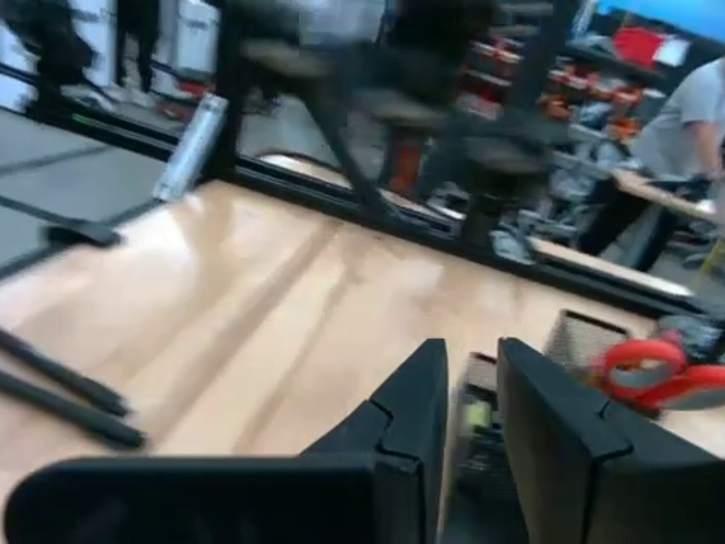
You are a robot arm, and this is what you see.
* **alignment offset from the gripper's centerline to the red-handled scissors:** Right: 0.106m; down: 0.082m.
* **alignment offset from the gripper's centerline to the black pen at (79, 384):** Left: 0.220m; down: 0.111m.
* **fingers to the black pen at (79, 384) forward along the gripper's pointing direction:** 0.157m.
